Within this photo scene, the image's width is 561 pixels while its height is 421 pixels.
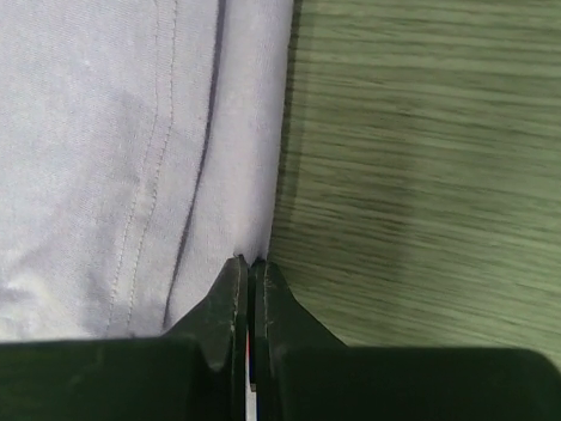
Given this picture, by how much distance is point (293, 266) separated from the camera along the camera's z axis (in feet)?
0.478

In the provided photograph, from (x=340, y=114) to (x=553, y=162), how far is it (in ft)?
0.181

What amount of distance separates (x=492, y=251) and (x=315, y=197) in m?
0.050

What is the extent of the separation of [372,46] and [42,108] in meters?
0.110

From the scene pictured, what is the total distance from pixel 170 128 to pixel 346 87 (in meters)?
0.054

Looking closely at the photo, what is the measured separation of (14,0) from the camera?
0.491 ft

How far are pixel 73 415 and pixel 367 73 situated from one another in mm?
116

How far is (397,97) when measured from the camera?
12.7 cm

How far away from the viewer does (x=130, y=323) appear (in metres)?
0.166

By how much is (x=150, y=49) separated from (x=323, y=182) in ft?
0.215

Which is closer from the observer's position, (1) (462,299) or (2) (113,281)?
(1) (462,299)

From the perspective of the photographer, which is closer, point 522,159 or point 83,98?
point 522,159

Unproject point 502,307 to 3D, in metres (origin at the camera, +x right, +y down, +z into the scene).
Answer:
(0.061, 0.027, 0.130)

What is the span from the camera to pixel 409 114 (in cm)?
12.7

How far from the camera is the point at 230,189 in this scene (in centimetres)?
14.1

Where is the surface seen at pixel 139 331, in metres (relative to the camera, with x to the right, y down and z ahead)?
(-0.051, 0.044, 0.166)

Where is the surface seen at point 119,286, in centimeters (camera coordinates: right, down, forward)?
(-5.7, 2.7, 16.2)

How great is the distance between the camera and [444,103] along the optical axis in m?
0.124

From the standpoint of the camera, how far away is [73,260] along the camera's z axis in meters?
0.164

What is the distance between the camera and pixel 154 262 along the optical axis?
156mm

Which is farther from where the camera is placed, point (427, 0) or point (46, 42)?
point (46, 42)
